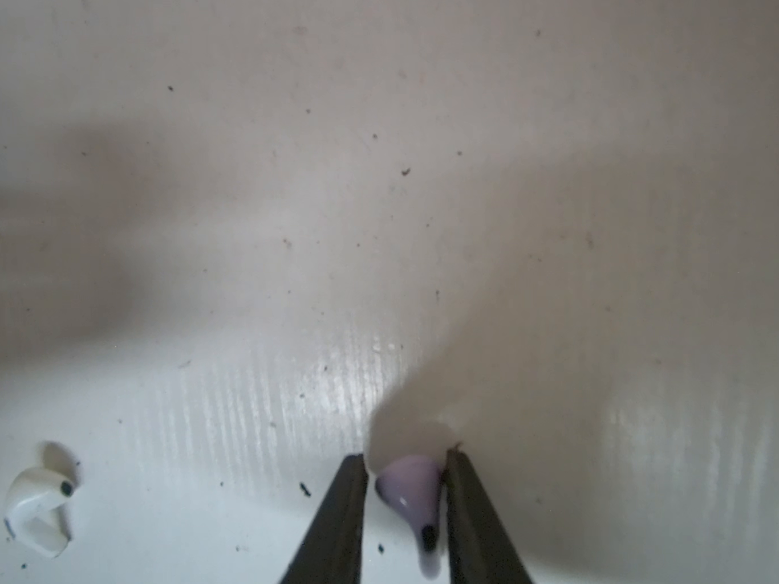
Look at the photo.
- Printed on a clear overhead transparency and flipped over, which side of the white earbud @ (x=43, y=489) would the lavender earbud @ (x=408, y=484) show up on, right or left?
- Left.
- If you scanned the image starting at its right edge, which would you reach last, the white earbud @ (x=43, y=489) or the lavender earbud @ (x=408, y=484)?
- The white earbud.
